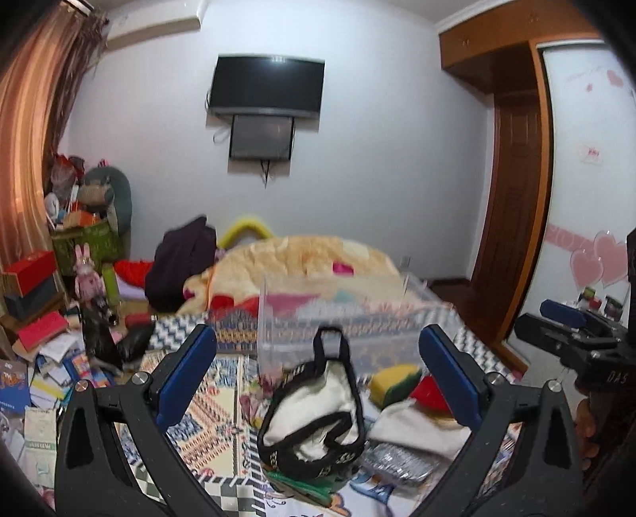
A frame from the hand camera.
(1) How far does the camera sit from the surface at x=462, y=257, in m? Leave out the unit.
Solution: 2.183
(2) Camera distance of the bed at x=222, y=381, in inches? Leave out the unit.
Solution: 9.9
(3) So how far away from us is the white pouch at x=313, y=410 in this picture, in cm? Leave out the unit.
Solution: 18.8
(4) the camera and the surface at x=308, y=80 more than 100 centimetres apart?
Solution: Yes
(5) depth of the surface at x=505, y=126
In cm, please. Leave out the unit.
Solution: 157.2
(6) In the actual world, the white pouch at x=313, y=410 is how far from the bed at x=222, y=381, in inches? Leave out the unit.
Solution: 5.1
